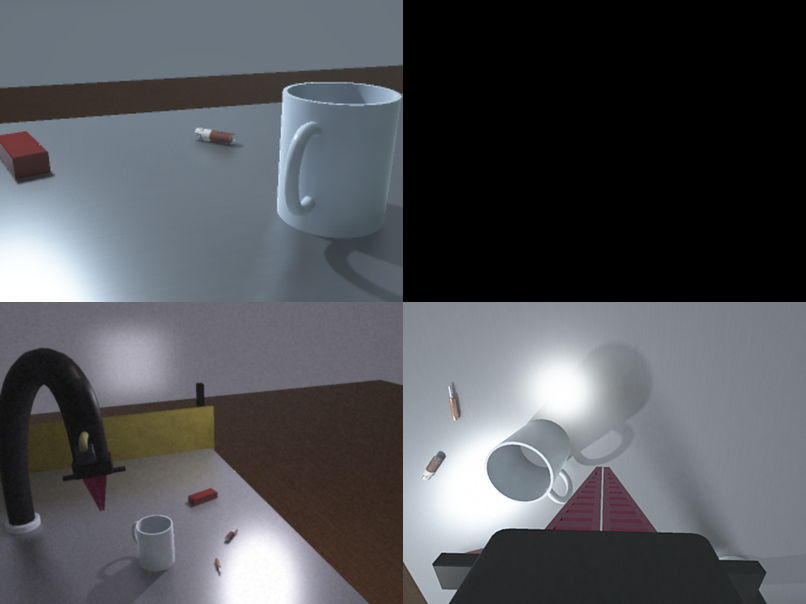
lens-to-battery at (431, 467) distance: 37 centimeters.
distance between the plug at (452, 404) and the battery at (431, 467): 12 centimeters.
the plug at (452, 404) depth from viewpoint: 33 centimeters.
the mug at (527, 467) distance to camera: 35 centimeters.
